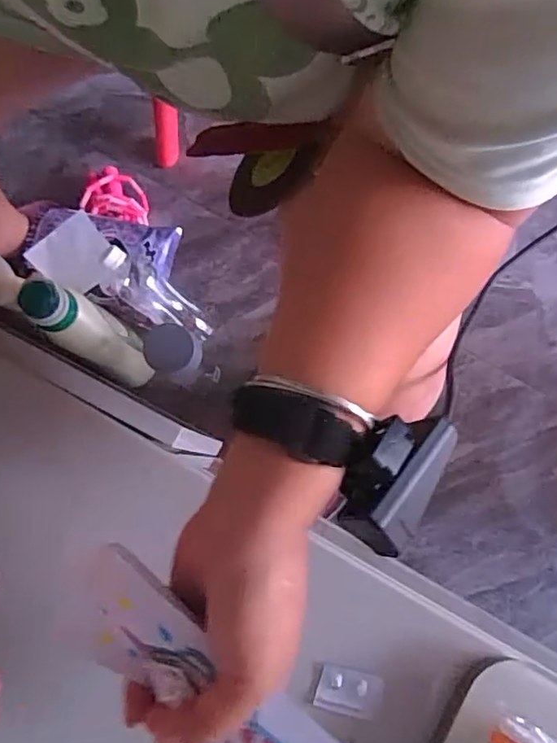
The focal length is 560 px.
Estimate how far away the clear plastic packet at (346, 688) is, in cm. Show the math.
Endpoints: (314, 683), (381, 700)
Actual size ~ 4.0 cm
Size in the image = sqrt((381 - 314)**2 + (700 - 683)**2) = 69 px
Depth = focal length * actual size / size in the image = 560 * 4.0 / 69 = 32.5 cm
